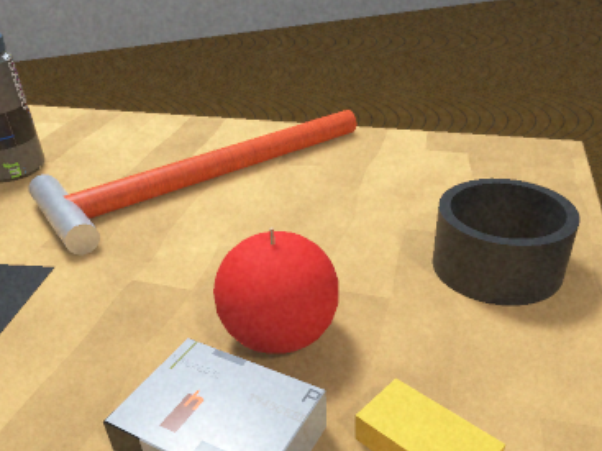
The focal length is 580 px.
Prompt: What distance is there between pixel <384, 405> and the block at <430, 445>? (in centimetres) Number only.
Response: 3.1

Prompt: Quick one: depth of the hammer at <171, 177>? (in centimetres) Number only.
Response: 52.4

Prompt: i need the depth for pixel <89, 168>
(in centimetres) Number only.
Response: 59.3

Prompt: Answer this for the image: pixel <81, 422> closer to the camera than the box at <220, 430>? Write 1 for yes and 0 for no.
Response: 0

Prompt: Depth estimate for the block at <430, 445>, please. (in centimetres) Number only.
Response: 26.7

Prompt: Estimate the distance between the camera and pixel <87, 241>. (in centimetres) Number only.
Response: 45.3

Prompt: Estimate the distance between the camera and pixel <450, 245>. (in centimetres) Number only.
Response: 38.7

Prompt: Does pixel <560, 233> lie farther from the camera than pixel <384, 405>? Write 1 for yes and 0 for no.
Response: 1

